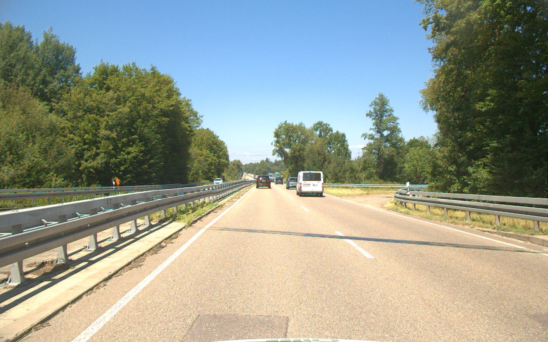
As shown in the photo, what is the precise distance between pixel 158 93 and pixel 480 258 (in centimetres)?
5732

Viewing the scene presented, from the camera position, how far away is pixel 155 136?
59998 millimetres

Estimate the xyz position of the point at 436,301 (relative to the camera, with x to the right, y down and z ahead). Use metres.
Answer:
(1.97, 1.57, 5.72)

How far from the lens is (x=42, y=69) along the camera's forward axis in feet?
198

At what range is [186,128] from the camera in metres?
76.9

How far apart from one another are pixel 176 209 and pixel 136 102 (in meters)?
45.8

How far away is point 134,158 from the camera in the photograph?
61991mm

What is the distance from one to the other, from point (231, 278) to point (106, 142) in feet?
171

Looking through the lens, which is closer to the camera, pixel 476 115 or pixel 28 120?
pixel 476 115

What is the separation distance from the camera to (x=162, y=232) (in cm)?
1155

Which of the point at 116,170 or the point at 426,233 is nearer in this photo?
the point at 426,233

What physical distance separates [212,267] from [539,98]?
14.0 metres

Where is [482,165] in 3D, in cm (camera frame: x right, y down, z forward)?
(815, -11, 1845)

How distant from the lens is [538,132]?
1832 centimetres

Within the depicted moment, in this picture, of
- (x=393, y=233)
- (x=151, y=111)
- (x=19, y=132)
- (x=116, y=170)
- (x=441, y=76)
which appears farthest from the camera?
(x=151, y=111)

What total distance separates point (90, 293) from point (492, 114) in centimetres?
1743

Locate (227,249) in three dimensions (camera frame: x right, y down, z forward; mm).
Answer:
(-1044, 1592, 9414)

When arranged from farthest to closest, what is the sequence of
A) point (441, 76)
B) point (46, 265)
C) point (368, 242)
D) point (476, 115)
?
1. point (441, 76)
2. point (476, 115)
3. point (368, 242)
4. point (46, 265)

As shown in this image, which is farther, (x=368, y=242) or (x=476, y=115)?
(x=476, y=115)

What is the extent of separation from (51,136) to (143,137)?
19.5m

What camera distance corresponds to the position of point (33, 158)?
34.0 metres

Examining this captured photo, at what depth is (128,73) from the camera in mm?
61435

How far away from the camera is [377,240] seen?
10.9 m
